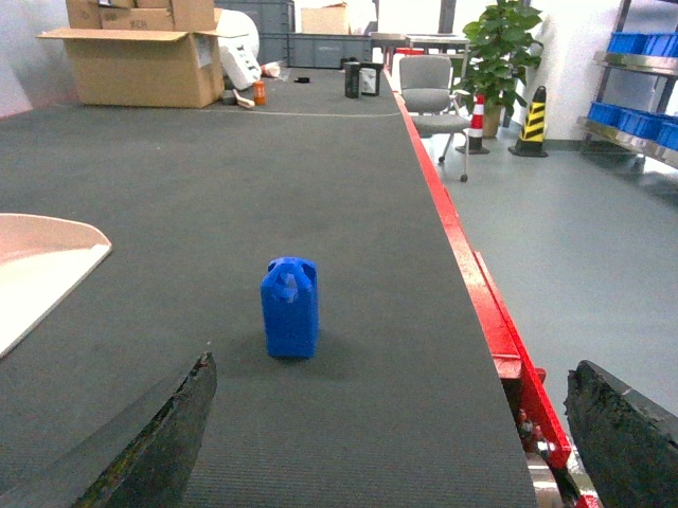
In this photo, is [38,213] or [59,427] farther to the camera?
[38,213]

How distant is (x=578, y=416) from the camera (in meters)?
0.095

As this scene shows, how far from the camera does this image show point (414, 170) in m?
0.958

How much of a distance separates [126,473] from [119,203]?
80.1cm

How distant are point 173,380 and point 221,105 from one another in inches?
68.33

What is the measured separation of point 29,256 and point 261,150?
2.034ft

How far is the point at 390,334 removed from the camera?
0.447m

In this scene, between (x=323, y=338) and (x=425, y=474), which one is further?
(x=323, y=338)

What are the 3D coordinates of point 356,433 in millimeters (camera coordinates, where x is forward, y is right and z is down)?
(340, 9, 137)

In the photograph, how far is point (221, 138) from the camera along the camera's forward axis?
3.876 ft

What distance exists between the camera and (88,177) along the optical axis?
2.912 feet

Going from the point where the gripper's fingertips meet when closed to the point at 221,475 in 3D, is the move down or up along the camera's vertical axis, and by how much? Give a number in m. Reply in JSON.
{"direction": "down", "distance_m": 0.133}

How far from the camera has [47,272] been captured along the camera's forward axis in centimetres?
53.9

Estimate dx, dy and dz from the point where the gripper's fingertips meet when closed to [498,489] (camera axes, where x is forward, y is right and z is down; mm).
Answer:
(200, 101, 139)

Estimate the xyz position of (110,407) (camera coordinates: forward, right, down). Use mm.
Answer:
(358, -198, 123)

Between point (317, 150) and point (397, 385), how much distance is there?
81.7cm

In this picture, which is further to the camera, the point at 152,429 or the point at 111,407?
the point at 111,407

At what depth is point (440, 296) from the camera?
51.0 cm

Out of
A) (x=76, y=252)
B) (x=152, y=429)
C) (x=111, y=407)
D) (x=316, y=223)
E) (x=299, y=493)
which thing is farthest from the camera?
(x=316, y=223)

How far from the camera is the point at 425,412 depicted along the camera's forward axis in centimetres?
35.8

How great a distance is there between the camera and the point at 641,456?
76 mm

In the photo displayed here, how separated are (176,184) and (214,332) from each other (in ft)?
1.700

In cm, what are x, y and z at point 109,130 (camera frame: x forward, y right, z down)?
(125.3, -69.7, -39.4)

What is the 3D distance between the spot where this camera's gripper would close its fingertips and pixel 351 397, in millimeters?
286

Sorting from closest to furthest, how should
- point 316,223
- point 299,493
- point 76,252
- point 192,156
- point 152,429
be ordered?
1. point 152,429
2. point 299,493
3. point 76,252
4. point 316,223
5. point 192,156

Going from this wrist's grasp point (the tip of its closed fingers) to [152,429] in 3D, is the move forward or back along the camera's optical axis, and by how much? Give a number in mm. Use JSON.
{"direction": "back", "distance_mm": 28}

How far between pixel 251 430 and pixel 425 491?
141 millimetres
